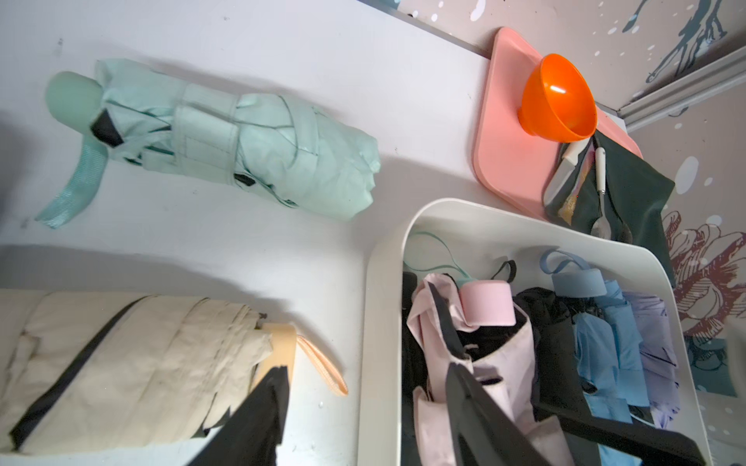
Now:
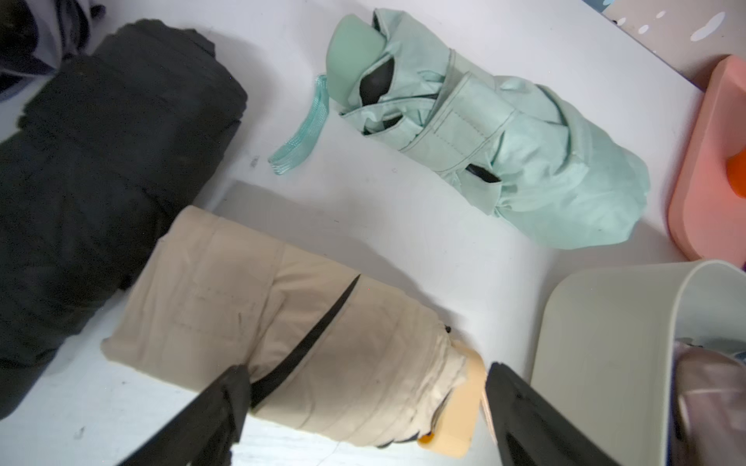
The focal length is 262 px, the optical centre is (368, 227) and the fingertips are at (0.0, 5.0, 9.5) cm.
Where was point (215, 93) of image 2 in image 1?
out of view
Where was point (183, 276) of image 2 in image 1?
out of view
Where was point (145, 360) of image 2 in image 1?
out of view
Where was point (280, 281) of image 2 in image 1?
[31, 330]
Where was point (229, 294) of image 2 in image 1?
out of view
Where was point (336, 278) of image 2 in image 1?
[103, 310]
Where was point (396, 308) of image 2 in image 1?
[178, 316]
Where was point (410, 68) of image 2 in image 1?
[131, 110]
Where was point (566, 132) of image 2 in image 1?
[293, 131]
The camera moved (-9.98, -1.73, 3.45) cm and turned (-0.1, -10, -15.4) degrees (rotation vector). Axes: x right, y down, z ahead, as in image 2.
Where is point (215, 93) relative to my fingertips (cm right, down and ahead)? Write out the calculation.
Match in image 1: out of view, so can't triangulate
Depth by eye: about 11.2 cm
Right of the camera: about -6.5 cm
Down from the camera: about -5.4 cm
From the fingertips = (right, down, depth) - fingertips = (-6.5, -5.4, 11.2) - (0.0, 5.0, 9.5) = (-6.5, -10.4, 1.7) cm
If I closed now, would that point be between the fingertips? no
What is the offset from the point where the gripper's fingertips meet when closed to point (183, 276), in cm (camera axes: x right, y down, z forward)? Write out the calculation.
Match in image 1: out of view, so can't triangulate
Depth by eye: about 10.0 cm
Right of the camera: about -7.1 cm
Down from the camera: about 1.7 cm
From the fingertips = (right, down, depth) - fingertips = (-7.1, 1.7, 10.0) - (0.0, 5.0, 9.5) = (-7.1, -3.3, 0.5) cm
If I closed now, would that point be between the fingertips? no
